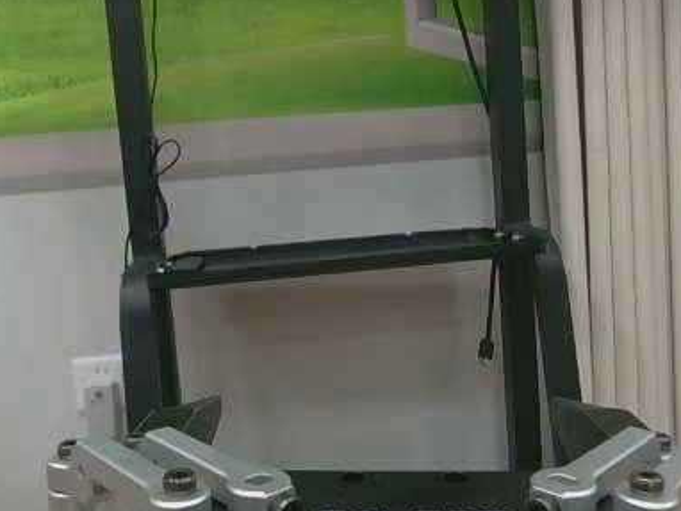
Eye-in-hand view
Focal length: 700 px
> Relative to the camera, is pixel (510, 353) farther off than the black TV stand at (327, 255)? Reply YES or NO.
YES
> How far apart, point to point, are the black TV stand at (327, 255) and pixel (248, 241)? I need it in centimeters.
28.2 centimeters
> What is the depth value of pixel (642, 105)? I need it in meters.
1.001 meters
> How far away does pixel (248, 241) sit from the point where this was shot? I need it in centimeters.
109.1 centimeters
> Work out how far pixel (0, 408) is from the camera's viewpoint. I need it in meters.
1.063 meters
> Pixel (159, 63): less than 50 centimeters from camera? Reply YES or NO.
NO
